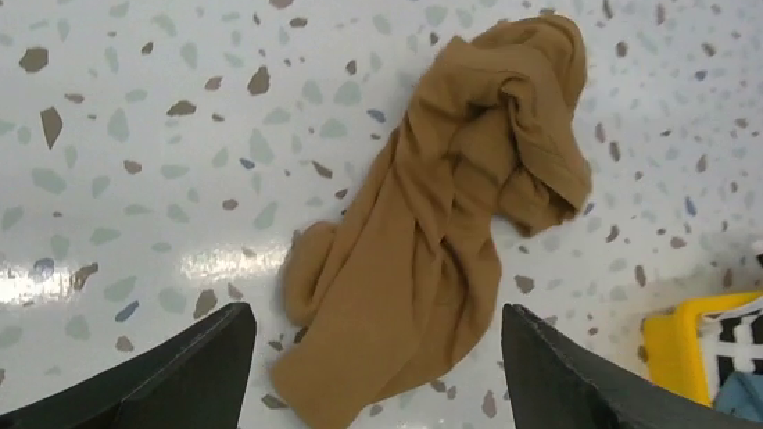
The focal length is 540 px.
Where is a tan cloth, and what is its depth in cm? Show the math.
Position in the image: (391, 289)
Opposite edges: (295, 410), (580, 39)
Size in pixels = sqrt((580 - 295)**2 + (410 - 39)**2) = 468 px
Real size ~ 32.2 cm
Depth = focal length * real size / size in pixels = 540 * 32.2 / 468 = 37.2 cm
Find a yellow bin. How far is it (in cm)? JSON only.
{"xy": [669, 335], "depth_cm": 45.3}
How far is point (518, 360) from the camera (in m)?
0.129
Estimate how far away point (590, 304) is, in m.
0.470
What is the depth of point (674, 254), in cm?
51.8
